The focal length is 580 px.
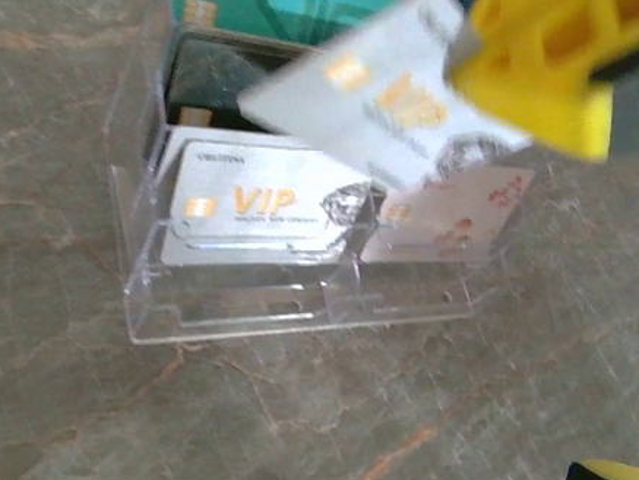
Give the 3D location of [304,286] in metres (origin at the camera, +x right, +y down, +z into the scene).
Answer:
(-0.008, 0.023, 0.284)

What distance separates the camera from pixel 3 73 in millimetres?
250

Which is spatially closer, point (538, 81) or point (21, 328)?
point (538, 81)

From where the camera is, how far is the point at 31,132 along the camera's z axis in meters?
0.246

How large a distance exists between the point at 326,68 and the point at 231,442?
0.536 ft

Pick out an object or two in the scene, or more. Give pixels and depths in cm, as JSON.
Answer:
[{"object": "silvery card", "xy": [377, 94], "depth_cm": 14.8}]

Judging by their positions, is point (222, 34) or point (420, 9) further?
point (222, 34)

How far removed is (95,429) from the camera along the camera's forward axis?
0.209m

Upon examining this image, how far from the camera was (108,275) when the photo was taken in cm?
23.7

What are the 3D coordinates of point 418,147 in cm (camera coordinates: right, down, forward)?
(2.9, -2.7, 17.7)

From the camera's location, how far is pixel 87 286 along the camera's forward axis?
0.230 metres

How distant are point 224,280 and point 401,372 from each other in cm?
10.4

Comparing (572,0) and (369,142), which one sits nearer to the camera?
(572,0)

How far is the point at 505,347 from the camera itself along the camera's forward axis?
34.1 cm

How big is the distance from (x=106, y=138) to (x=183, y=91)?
0.086m

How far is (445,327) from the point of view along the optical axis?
32.3 cm

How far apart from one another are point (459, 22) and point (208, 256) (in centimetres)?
14.0

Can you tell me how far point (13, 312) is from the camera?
211 mm
